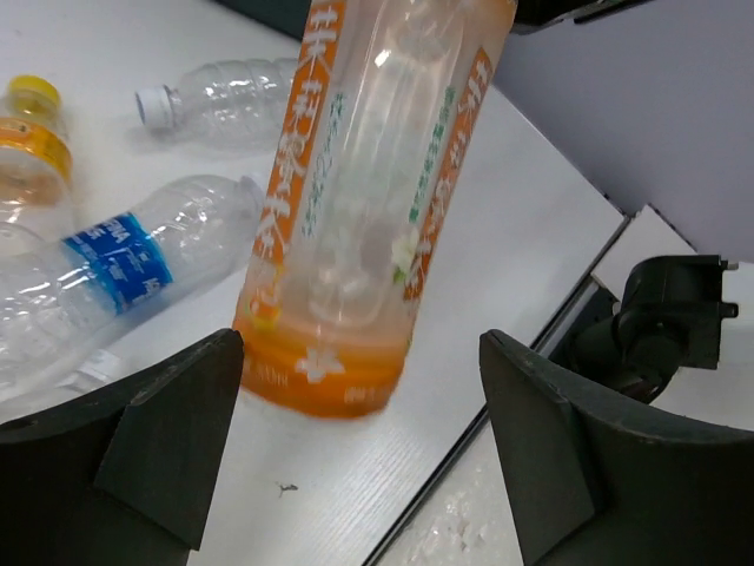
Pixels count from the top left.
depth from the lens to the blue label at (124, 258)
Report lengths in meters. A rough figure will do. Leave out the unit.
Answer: 0.28
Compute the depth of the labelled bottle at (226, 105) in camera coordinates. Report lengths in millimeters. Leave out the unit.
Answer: 386
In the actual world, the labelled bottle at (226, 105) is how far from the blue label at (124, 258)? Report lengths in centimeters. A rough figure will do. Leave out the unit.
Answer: 18
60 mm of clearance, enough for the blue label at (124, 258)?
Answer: yes
